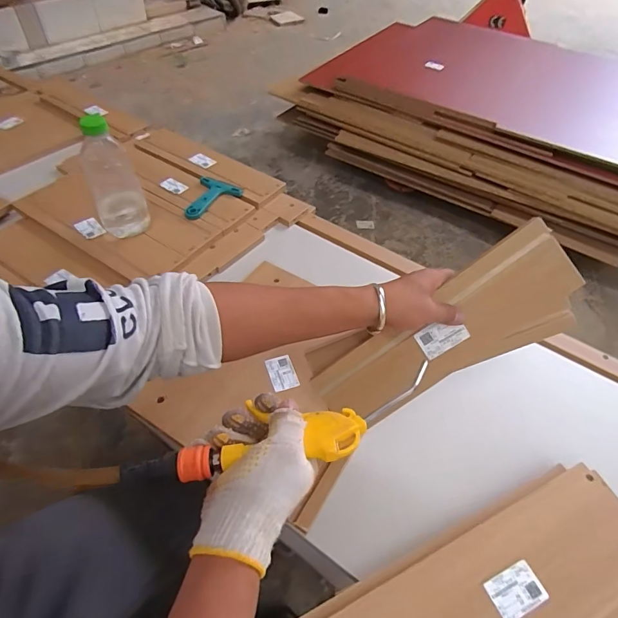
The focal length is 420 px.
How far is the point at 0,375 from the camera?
0.953 ft

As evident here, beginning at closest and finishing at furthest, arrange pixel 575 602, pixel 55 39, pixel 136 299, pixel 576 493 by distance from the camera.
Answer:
pixel 136 299, pixel 575 602, pixel 576 493, pixel 55 39

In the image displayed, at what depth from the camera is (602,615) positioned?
0.446 m

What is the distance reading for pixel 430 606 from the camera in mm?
442

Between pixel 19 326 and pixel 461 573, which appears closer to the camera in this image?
pixel 19 326

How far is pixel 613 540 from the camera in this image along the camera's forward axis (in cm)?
49.3

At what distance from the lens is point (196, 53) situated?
225.1 cm

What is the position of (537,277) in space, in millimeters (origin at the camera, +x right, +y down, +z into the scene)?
(286, -40, 525)

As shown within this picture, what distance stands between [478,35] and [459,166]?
31.54 inches

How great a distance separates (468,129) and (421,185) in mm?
226

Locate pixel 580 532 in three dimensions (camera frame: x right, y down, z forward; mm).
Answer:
(322, 265, 497)

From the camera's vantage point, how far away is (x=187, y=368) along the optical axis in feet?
1.456

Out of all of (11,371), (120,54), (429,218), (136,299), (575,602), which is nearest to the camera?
(11,371)

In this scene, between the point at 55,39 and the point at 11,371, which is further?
the point at 55,39

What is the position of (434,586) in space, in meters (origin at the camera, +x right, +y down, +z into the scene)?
(0.136, 0.300, 0.455)

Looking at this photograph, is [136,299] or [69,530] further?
[69,530]

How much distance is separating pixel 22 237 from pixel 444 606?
91.3 centimetres

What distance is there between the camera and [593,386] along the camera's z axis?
701 millimetres

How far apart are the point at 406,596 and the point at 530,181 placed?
1116mm

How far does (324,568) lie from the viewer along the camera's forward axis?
0.630 meters

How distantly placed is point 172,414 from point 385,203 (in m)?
1.128

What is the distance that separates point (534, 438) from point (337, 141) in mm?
1108

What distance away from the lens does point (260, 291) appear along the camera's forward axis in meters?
0.467
